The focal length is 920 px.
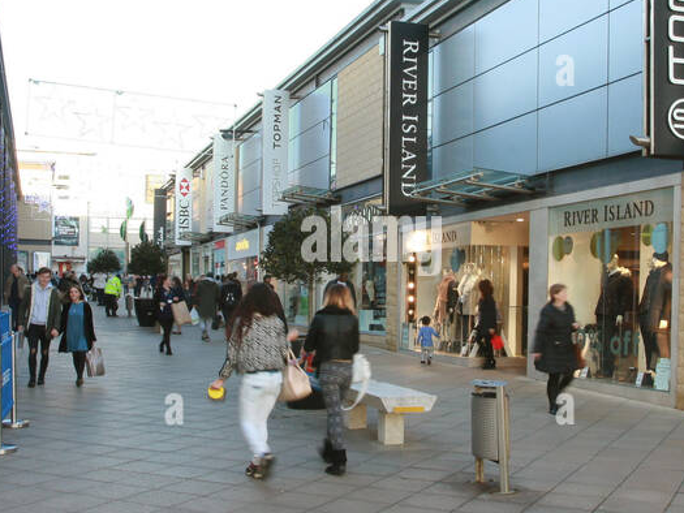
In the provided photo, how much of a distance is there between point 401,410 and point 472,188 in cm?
962

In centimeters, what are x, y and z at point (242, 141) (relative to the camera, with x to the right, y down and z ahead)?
(-501, -583, 4733)

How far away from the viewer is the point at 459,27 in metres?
21.1

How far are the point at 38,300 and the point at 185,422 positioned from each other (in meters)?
5.16

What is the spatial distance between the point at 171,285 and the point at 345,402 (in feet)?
57.3

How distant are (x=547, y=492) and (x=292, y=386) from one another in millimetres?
2406

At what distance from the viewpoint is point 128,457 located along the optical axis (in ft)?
29.6

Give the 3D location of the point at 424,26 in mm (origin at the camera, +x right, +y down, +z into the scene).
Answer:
(2016, -5554, 22492)

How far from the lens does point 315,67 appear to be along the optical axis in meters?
33.5

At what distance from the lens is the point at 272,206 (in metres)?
39.6

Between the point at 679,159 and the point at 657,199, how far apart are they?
52.1 inches

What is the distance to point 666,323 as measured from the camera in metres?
13.5

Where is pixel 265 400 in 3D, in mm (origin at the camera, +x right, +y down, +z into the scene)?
(-680, 1295, 8151)

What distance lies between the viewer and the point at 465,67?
68.2 ft

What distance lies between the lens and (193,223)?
64.6 metres

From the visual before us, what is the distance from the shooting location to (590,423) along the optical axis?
11.7 m

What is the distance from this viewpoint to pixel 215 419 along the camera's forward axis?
463 inches
